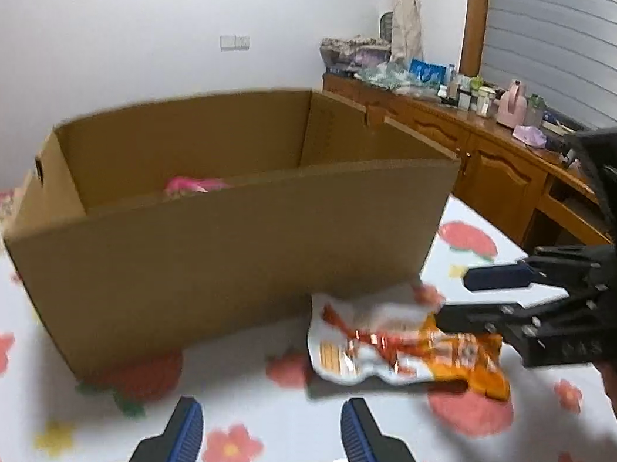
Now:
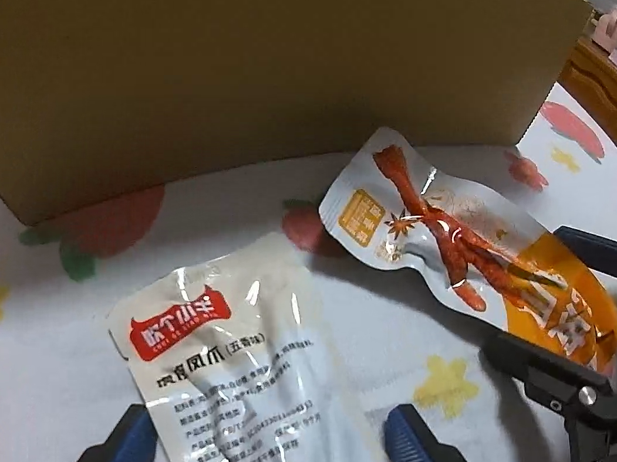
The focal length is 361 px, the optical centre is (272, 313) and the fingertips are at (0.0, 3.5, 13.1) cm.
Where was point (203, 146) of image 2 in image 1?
[209, 324]
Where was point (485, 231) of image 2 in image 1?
[397, 329]
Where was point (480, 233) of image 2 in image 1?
[394, 331]
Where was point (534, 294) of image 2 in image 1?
[437, 349]
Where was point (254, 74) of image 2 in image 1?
[242, 279]
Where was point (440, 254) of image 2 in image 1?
[381, 357]
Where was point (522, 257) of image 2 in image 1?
[422, 332]
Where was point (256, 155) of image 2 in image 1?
[244, 326]
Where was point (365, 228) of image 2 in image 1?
[334, 363]
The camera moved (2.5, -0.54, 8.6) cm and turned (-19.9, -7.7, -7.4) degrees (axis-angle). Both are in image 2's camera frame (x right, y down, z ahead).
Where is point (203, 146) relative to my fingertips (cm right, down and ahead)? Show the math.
Match in image 1: (209, 324)
Lens distortion: too large to triangulate
Depth ~ 14.7 cm
Right of the camera ~ -3.1 cm
Down from the camera ~ -7.5 cm
From the fingertips = (right, down, depth) - fingertips = (-3.1, -7.5, 14.7) - (0.0, 3.5, 13.1) = (-3.1, -11.0, 1.6) cm
Between the fingers? no
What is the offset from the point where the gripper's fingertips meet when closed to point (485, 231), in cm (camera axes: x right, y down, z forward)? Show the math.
Match in image 1: (397, 329)
Lens distortion: too large to triangulate
Depth ~ 13.2 cm
Right of the camera ~ 9.1 cm
Down from the camera ~ -3.5 cm
From the fingertips = (right, down, depth) - fingertips = (9.1, -3.5, 13.2) - (0.0, 3.5, 13.1) = (9.1, -7.0, 0.1) cm
Between the fingers? no
